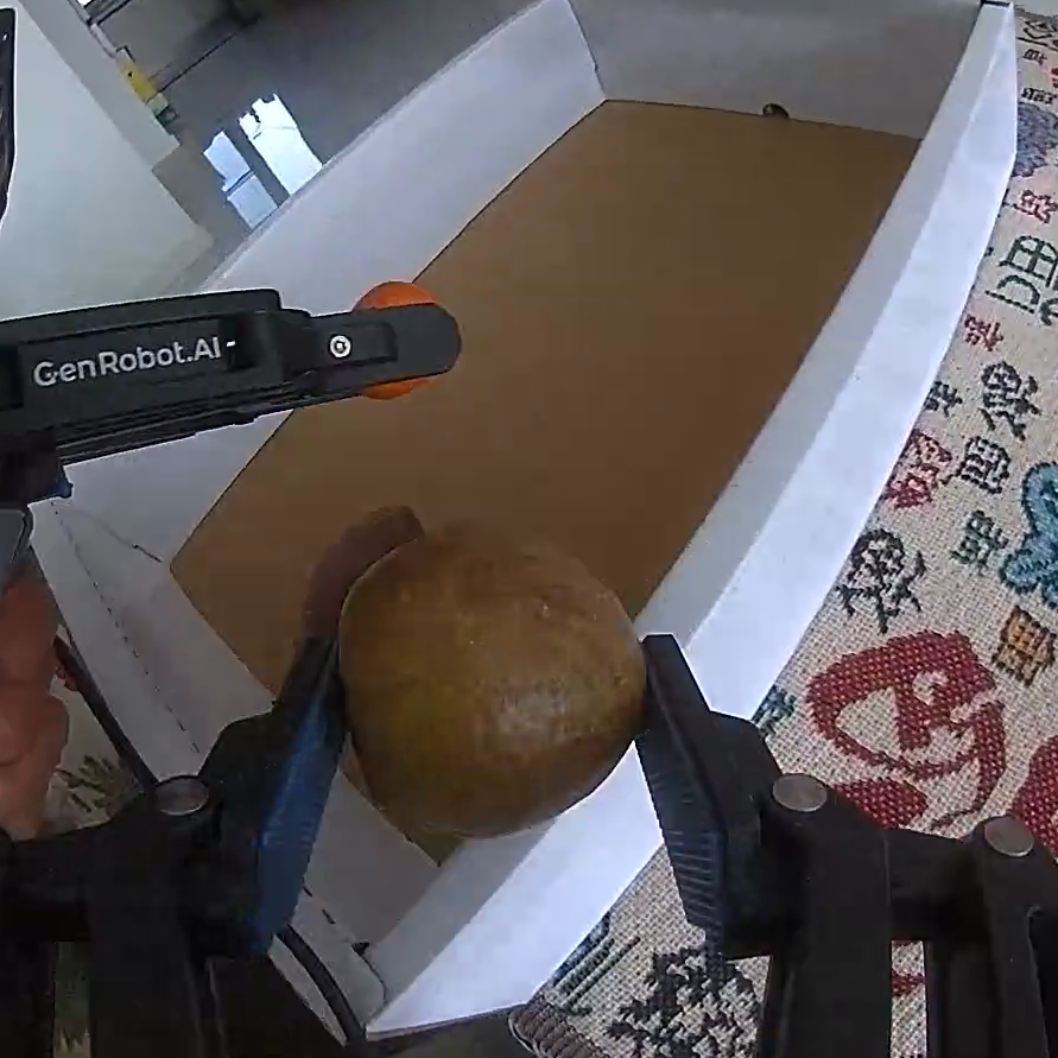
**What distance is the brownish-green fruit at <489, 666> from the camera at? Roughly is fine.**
0.10 metres

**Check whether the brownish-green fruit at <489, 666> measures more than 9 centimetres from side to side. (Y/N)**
N

